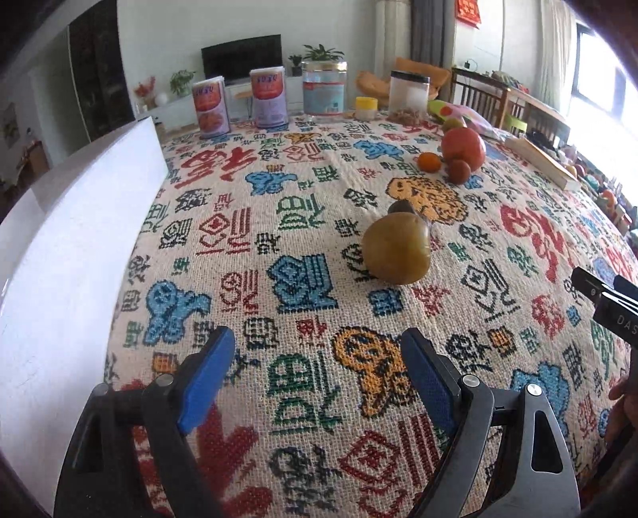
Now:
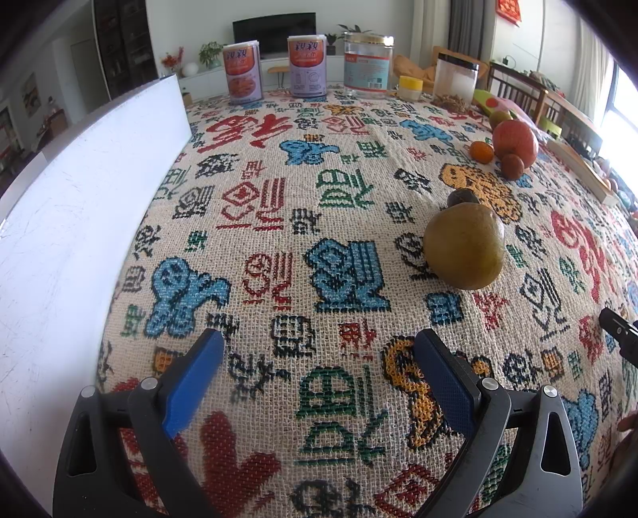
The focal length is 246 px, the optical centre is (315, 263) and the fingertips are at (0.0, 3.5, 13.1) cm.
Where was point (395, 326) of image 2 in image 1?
[342, 319]
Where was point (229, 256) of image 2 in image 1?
[208, 276]
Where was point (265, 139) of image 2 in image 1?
[233, 172]
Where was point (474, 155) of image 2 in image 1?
[422, 166]
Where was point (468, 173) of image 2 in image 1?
[415, 183]
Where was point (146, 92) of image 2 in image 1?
[127, 136]
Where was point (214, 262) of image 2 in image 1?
[196, 282]
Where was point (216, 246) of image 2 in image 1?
[197, 269]
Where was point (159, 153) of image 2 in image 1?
[142, 192]
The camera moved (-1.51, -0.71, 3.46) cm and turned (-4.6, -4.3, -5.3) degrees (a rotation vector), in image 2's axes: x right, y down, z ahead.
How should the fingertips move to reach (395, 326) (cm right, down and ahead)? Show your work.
Match in image 1: (342, 319)
Lens distortion: too large to triangulate
Estimated depth ≈ 11.7 cm
Right of the camera ≈ 4.0 cm
Down from the camera ≈ 3.2 cm
Offset = (right, down, depth) - fingertips = (4.0, 3.2, 11.7) - (0.0, 3.5, 13.1) = (4.0, -0.3, -1.4) cm
Between the fingers? maybe
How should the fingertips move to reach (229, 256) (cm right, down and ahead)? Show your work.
Match in image 1: (208, 276)
Lens distortion: small
Corrected for the turn = (208, 276) rotated by (4.6, 4.3, 5.3) degrees = (229, 247)
Shift in y = 247 - 256 = -9 px, too small to triangulate
Estimated depth ≈ 14.7 cm
Right of the camera ≈ -5.4 cm
Down from the camera ≈ -0.5 cm
Offset = (right, down, depth) - fingertips = (-5.4, -0.5, 14.7) - (0.0, 3.5, 13.1) = (-5.4, -4.0, 1.6) cm
Between the fingers? no
